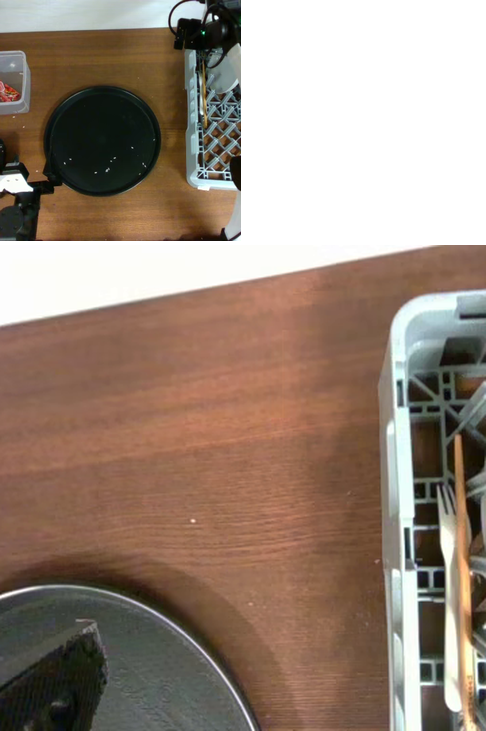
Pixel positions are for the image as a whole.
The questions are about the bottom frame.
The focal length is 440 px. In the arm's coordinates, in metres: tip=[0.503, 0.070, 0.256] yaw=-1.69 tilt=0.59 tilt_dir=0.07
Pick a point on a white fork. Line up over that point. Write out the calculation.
White fork: pixel (447, 599)
Spot straight below the gripper: (353, 576)
Error right in the image ≈ 0.069 m
Error up in the image ≈ -0.014 m
Image right, in the arm's axes = (cos(yaw), sin(yaw)) = (cos(-1.69), sin(-1.69)) = (-0.119, -0.993)
Image up, in the arm's axes = (-sin(yaw), cos(yaw)) = (0.993, -0.119)
Move = error right · image right + error up · image up = 0.069 · (-0.119, -0.993) + (-0.014) · (0.993, -0.119) = (-0.022, -0.067) m
New position = tip + move = (0.503, 0.070) + (-0.022, -0.067) = (0.481, 0.003) m
Distance to move = √((-0.022)² + (-0.067)²) = 0.071 m
Already lined up (within 0.02 m)? 0.071 ≥ 0.02, so no
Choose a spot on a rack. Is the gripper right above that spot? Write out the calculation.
Rack: pixel (403, 448)
Spot straight below the gripper: (353, 576)
Error right in the image ≈ 0.034 m
Error up in the image ≈ 0.082 m
Image right, in the arm's axes = (cos(yaw), sin(yaw)) = (cos(-1.69), sin(-1.69)) = (-0.119, -0.993)
Image up, in the arm's axes = (-sin(yaw), cos(yaw)) = (0.993, -0.119)
Move = error right · image right + error up · image up = 0.034 · (-0.119, -0.993) + 0.082 · (0.993, -0.119) = (0.077, -0.044) m
New position = tip + move = (0.503, 0.070) + (0.077, -0.044) = (0.580, 0.026) m
Distance to move = √(0.077² + (-0.044)²) = 0.089 m
Lined up (within 0.02 m)? 0.089 ≥ 0.02, so no
